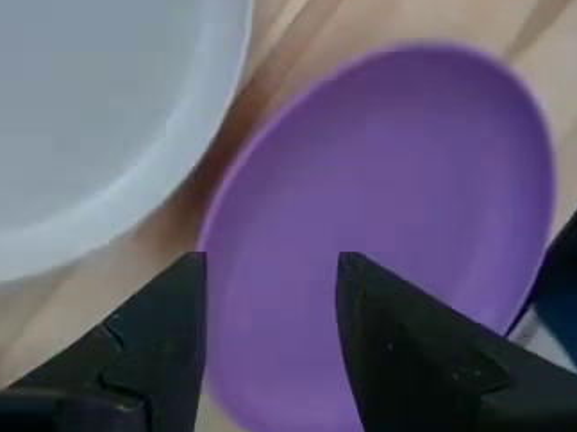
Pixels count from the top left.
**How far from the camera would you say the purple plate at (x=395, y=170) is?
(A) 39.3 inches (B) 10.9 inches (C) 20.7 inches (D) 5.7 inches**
B

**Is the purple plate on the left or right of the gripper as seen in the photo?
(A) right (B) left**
A

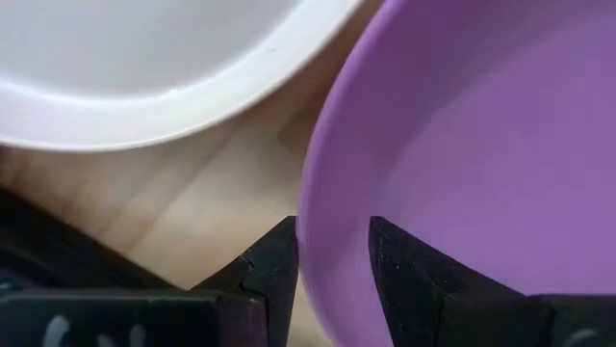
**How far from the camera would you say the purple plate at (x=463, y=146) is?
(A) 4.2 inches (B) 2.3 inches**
A

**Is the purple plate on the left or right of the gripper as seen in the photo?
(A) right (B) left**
A

